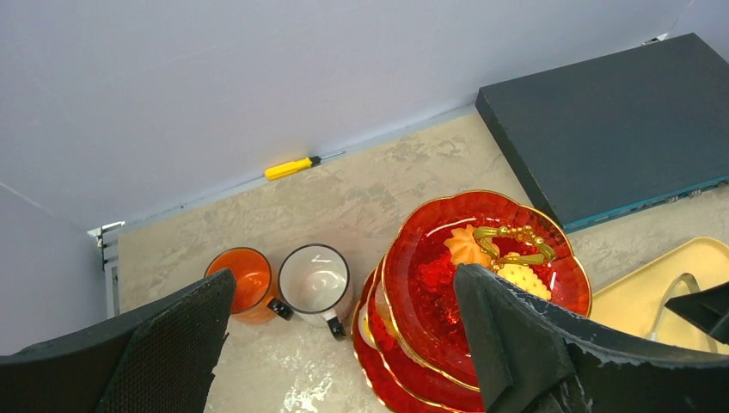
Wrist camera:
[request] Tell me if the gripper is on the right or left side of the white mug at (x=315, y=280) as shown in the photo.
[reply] right
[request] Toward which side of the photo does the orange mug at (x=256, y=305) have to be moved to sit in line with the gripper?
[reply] right
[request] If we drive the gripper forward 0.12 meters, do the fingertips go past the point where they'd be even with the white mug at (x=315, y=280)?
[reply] No.
